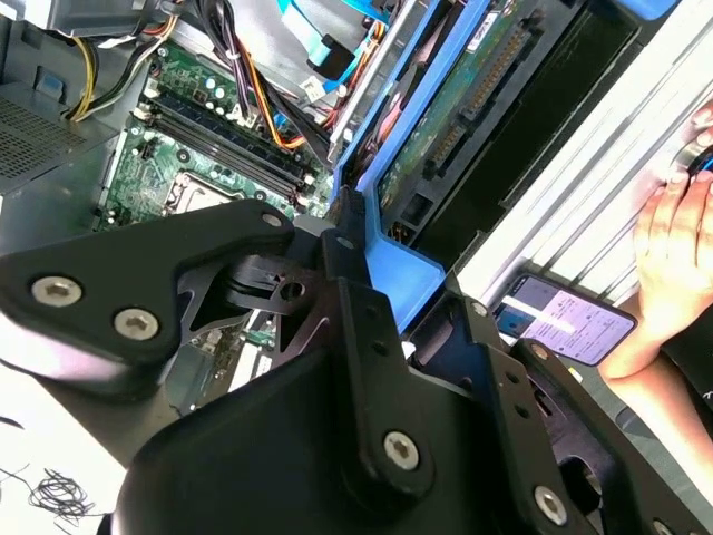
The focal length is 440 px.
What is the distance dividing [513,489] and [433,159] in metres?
0.09

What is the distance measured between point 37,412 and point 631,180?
0.48 meters

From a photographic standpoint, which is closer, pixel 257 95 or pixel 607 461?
pixel 607 461

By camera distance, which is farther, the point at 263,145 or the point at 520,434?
the point at 263,145

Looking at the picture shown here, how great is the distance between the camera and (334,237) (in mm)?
116

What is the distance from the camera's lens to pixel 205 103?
1.186 feet

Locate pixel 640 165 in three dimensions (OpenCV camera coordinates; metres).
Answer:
(0.266, -0.093, 0.408)

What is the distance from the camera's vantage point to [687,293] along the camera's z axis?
424 millimetres

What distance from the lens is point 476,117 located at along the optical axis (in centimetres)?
12.1

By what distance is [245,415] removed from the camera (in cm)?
6.5

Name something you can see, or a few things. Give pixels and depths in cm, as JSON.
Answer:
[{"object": "disk", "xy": [462, 94], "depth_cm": 12.0}]

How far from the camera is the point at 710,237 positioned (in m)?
0.38

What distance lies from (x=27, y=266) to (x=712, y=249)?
480 millimetres

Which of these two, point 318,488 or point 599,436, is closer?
point 318,488

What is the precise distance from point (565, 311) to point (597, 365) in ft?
0.33

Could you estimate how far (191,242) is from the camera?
0.288 feet

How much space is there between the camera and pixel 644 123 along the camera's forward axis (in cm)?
39.0

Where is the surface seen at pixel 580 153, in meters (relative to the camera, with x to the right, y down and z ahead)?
(0.208, -0.103, 0.403)
